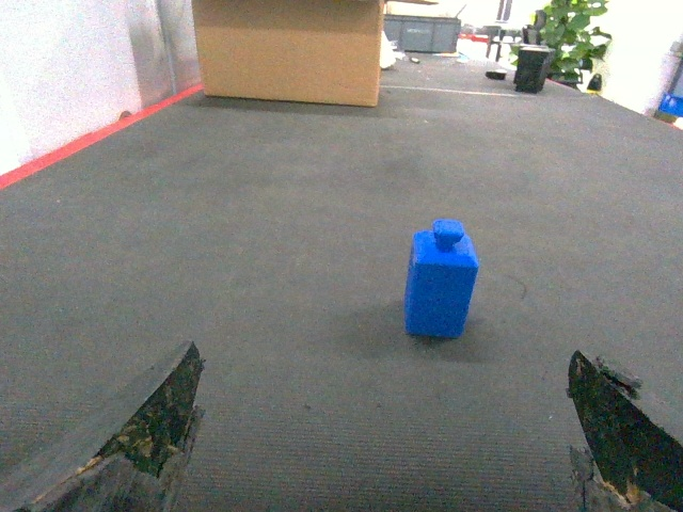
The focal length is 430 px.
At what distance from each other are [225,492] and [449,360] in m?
0.177

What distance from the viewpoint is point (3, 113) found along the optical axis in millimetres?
627

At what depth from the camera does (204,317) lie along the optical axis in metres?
0.356

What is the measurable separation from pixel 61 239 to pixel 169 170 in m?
0.235

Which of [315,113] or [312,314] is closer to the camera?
[312,314]

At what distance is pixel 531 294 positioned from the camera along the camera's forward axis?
0.404m

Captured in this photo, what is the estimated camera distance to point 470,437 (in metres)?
0.271

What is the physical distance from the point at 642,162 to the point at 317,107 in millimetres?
736

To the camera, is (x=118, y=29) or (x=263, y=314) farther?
(x=118, y=29)

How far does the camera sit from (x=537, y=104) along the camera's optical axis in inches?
52.43

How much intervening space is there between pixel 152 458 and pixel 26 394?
0.279m

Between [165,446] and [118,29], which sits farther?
[118,29]

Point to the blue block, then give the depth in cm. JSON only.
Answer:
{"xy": [441, 280], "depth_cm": 31.5}

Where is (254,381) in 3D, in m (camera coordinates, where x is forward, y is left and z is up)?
(0.300, 0.068, -0.080)

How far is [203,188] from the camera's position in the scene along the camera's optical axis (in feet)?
1.959

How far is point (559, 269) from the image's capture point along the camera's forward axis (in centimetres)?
44.7

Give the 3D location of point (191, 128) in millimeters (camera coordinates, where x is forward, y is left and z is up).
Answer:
(868, 325, 280)

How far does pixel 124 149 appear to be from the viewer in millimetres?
729
